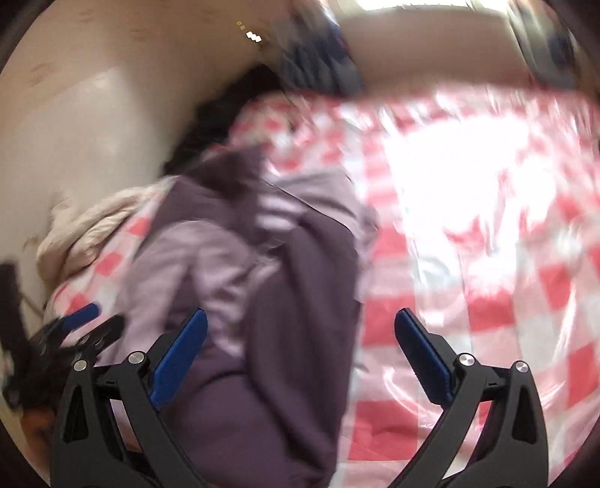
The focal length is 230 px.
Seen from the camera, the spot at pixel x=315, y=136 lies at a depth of 64.3 centimeters.
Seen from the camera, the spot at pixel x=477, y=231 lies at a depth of 26.2 centimeters.
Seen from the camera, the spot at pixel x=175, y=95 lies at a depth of 78.0 centimeters.
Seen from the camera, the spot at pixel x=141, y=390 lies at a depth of 4.8 centimeters.
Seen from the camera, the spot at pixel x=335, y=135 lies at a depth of 64.0 centimeters.
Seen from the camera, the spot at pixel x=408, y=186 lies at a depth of 39.2 centimeters.
